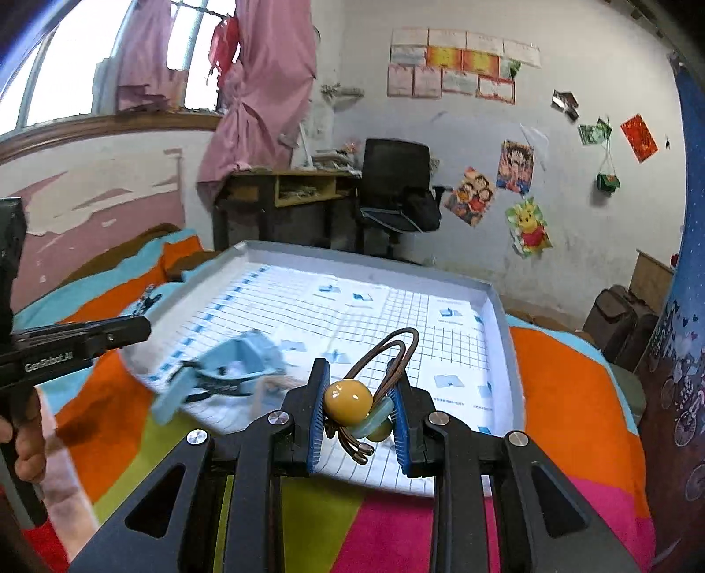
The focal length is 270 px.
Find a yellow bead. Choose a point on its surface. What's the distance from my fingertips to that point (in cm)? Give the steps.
Where the fingertips would meet: at (357, 372), depth: about 12.9 cm
Yellow bead: at (346, 399), depth: about 9.3 cm
Forward = object depth - fingertip depth = 9.3 - 12.9 = -3.6 cm
Right of the fingertips: about -0.4 cm
Down from the fingertips: about 0.0 cm
Straight-line distance = sqrt(forward^2 + right^2 + down^2) = sqrt((-3.6)^2 + (-0.4)^2 + 0.0^2) = 3.6 cm
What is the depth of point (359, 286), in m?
0.328
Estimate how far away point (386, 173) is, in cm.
156.4
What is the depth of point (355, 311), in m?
0.287
